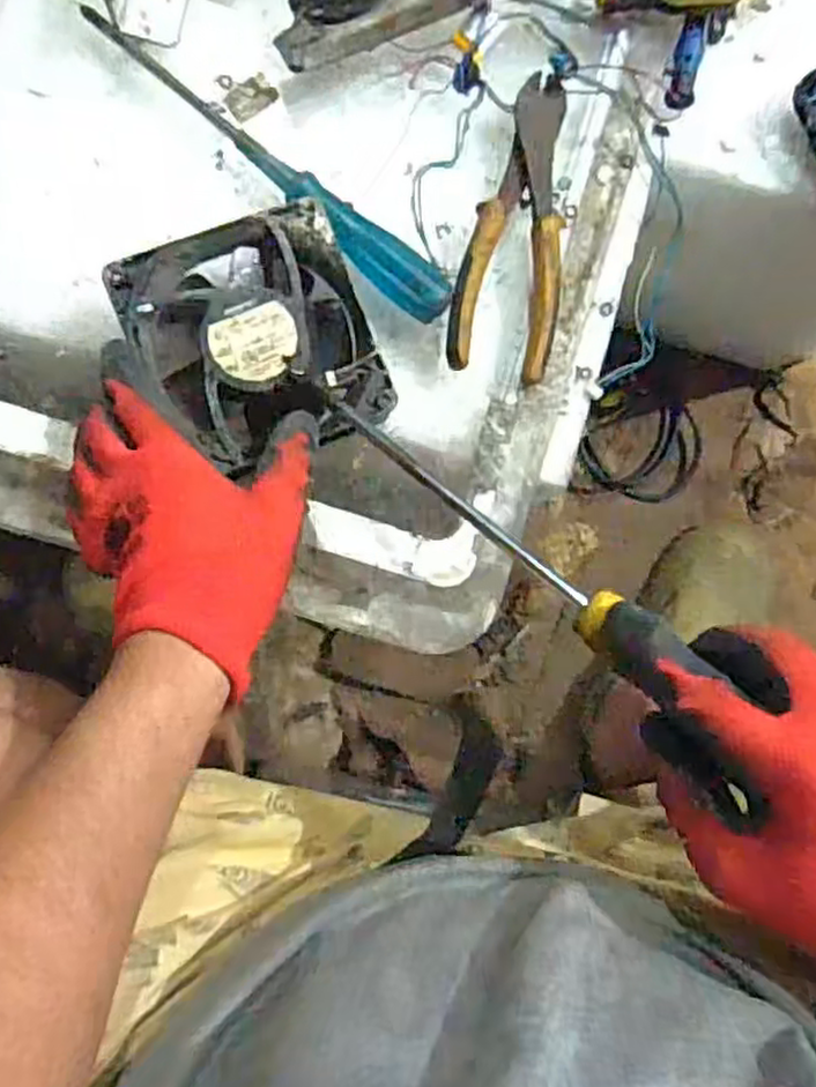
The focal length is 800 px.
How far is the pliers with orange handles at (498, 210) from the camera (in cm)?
45.4
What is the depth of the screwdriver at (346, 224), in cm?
43.7
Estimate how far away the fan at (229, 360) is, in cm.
42.2
